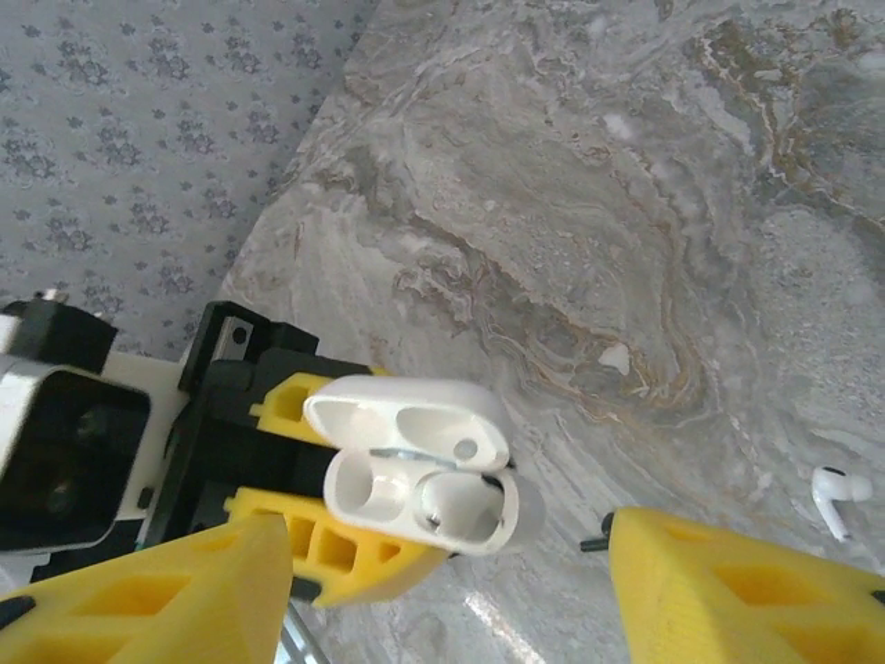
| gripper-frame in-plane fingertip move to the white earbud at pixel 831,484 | Right by 18.1 cm / down by 9.9 cm. |
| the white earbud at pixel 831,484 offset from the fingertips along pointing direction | 12.6 cm. |
